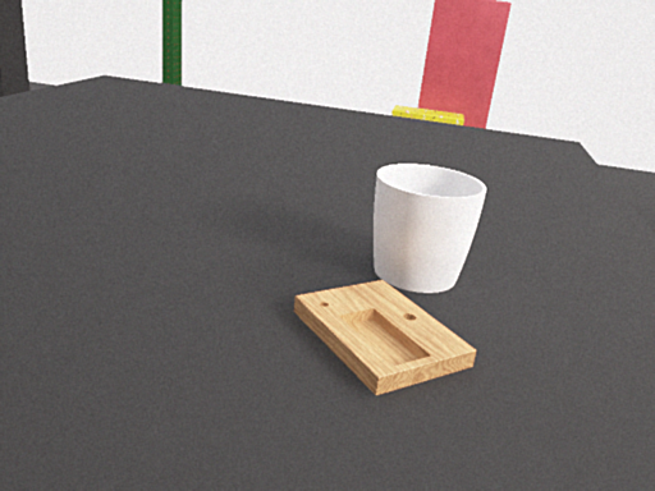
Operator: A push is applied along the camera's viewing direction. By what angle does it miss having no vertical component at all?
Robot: about 23 degrees
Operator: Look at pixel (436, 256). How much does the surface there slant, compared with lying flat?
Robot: about 83 degrees
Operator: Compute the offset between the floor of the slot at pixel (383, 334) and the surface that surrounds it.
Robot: about 0.9 centimetres
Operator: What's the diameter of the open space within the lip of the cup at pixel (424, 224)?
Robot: about 8.6 centimetres
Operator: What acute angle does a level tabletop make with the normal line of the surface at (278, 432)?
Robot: about 90 degrees
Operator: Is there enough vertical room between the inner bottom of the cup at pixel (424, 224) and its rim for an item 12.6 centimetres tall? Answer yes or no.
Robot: no
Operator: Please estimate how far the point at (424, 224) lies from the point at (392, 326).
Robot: about 9.2 centimetres
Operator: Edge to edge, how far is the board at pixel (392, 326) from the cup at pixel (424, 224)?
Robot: about 1.9 centimetres
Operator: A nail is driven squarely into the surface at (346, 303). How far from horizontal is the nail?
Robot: about 90 degrees
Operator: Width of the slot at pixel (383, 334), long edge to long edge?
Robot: about 3.0 centimetres
